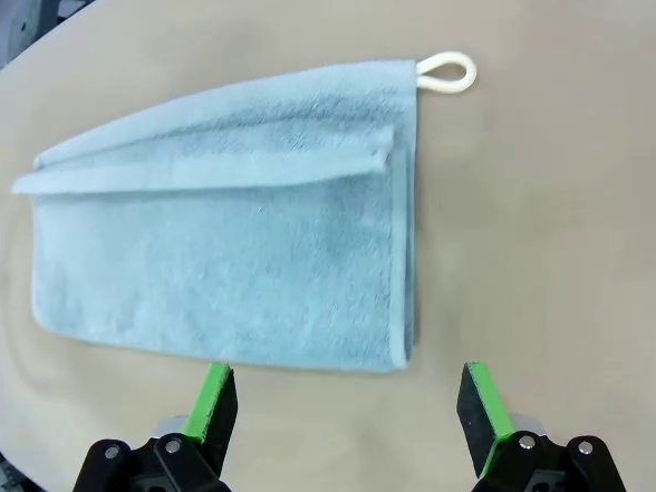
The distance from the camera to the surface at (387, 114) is 0.203 m.
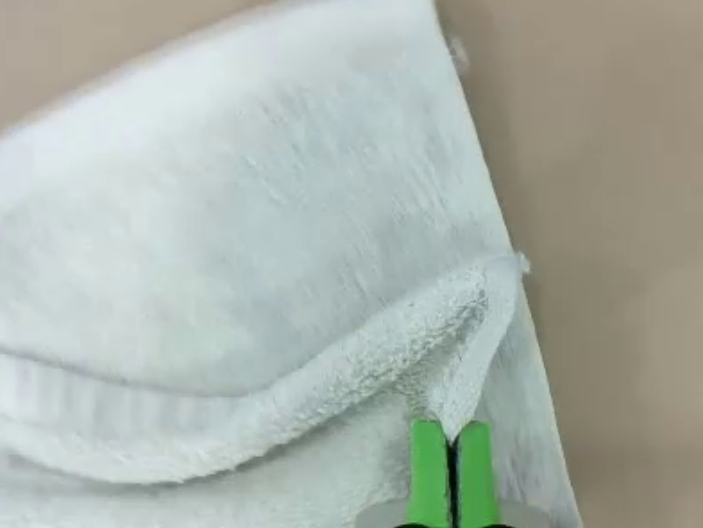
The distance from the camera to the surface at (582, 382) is 0.185 m.
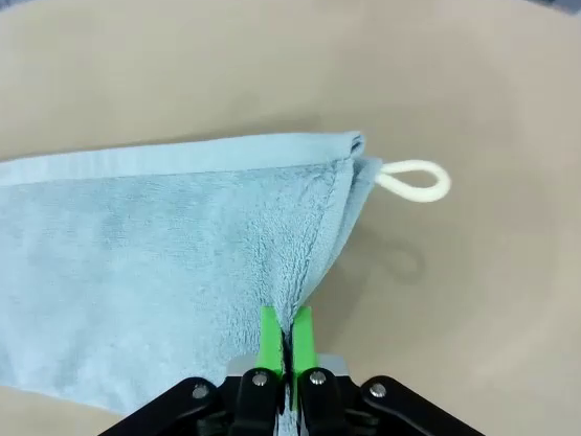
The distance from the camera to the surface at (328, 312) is 0.231 m.
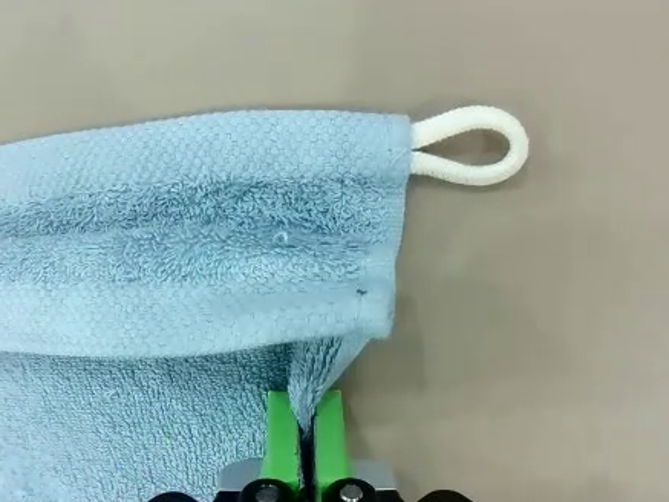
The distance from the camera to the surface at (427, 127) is 0.138 m.
